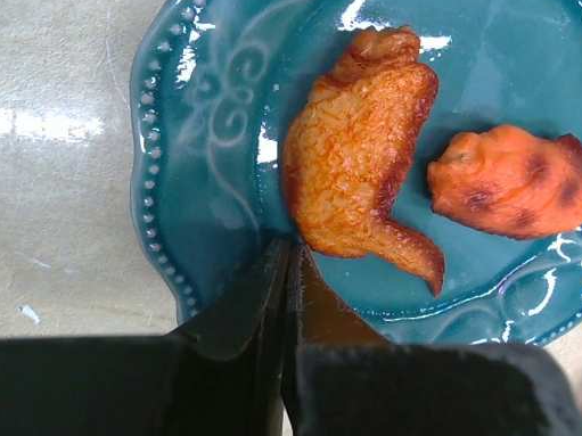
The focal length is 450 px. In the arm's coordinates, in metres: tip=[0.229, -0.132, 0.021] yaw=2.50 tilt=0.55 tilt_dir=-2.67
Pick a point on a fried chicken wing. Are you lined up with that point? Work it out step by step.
Fried chicken wing: pixel (350, 142)
Going straight down, the gripper lands at: (282, 233)
Offset right in the image ≈ 0.014 m
Offset up in the image ≈ 0.039 m
Image right, in the arm's axes = (cos(yaw), sin(yaw)) = (cos(2.50), sin(2.50)) = (-0.801, 0.598)
Image up, in the arm's axes = (-sin(yaw), cos(yaw)) = (-0.598, -0.801)
Move = offset right * image right + offset up * image up = 0.014 * (-0.801, 0.598) + 0.039 * (-0.598, -0.801) = (-0.035, -0.023) m
New position = tip + move = (0.229, -0.132) + (-0.035, -0.023) = (0.194, -0.155) m
Length of the move = sqrt((-0.035)^2 + (-0.023)^2) = 0.042 m
Lined up (within 0.02 m)? 0.042 >= 0.02, so no
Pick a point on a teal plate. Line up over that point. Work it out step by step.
Teal plate: pixel (535, 0)
Going straight down, the gripper lands at: (282, 233)
Offset right in the image ≈ 0.086 m
Offset up in the image ≈ 0.079 m
Image right, in the arm's axes = (cos(yaw), sin(yaw)) = (cos(2.50), sin(2.50)) = (-0.801, 0.598)
Image up, in the arm's axes = (-sin(yaw), cos(yaw)) = (-0.598, -0.801)
Move = offset right * image right + offset up * image up = 0.086 * (-0.801, 0.598) + 0.079 * (-0.598, -0.801) = (-0.116, -0.012) m
New position = tip + move = (0.229, -0.132) + (-0.116, -0.012) = (0.113, -0.144) m
Length of the move = sqrt((-0.116)^2 + (-0.012)^2) = 0.117 m
Lined up to begin with (within 0.02 m)? 0.117 >= 0.02, so no
